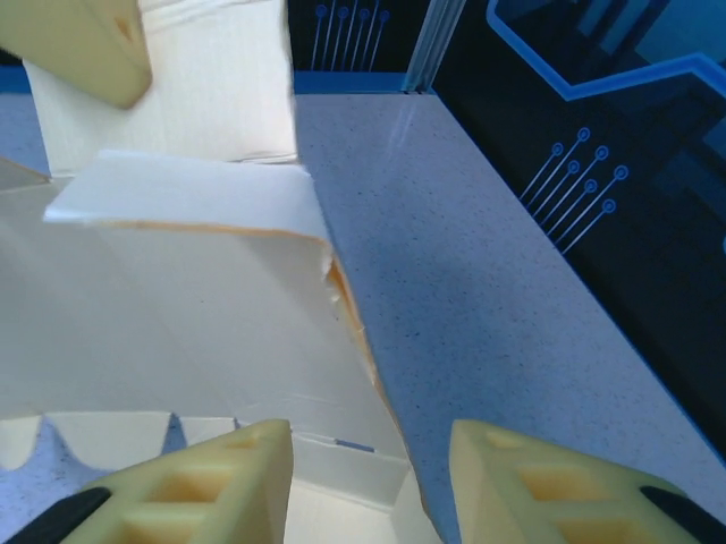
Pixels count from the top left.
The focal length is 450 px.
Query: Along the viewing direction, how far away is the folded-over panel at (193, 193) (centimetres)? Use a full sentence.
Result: Along the camera's viewing axis, the folded-over panel at (193, 193) is 8.1 cm out.
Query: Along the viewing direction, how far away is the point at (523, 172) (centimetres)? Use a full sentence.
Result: Along the camera's viewing axis, the point at (523, 172) is 67.6 cm out.
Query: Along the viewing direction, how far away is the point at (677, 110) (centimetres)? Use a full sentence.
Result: Along the camera's viewing axis, the point at (677, 110) is 47.7 cm out.
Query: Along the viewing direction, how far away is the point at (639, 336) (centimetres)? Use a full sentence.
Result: Along the camera's viewing axis, the point at (639, 336) is 55.7 cm out.
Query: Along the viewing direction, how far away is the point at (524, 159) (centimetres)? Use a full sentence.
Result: Along the camera's viewing axis, the point at (524, 159) is 67.0 cm out.
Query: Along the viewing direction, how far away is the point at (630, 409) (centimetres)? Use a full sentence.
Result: Along the camera's viewing axis, the point at (630, 409) is 48.3 cm out.
